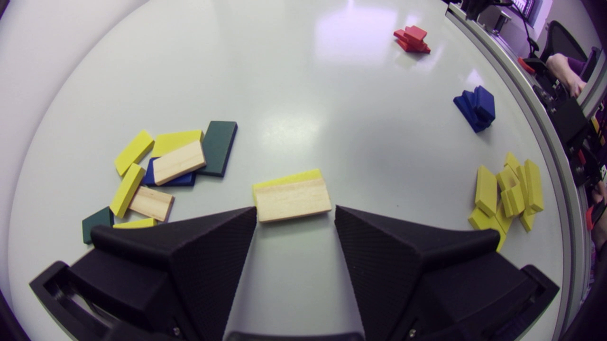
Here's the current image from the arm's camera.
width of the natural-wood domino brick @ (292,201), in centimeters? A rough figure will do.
2

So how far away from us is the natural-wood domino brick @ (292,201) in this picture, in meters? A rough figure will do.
0.12

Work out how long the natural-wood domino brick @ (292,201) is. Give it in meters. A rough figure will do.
0.04

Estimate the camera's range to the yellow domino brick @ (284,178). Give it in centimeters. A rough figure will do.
12

